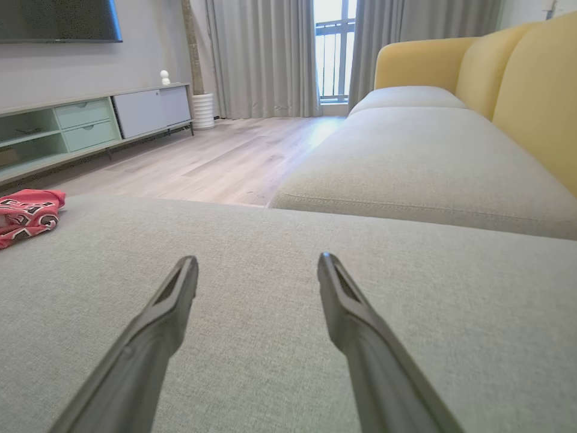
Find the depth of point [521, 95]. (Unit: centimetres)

105.1 cm.

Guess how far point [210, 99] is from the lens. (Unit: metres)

3.307 m.

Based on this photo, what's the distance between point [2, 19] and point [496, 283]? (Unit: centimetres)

267.0 cm.

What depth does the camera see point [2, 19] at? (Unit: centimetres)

162.2 cm.

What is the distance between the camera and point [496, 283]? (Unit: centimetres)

27.1 cm.

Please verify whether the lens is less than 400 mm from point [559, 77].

No.

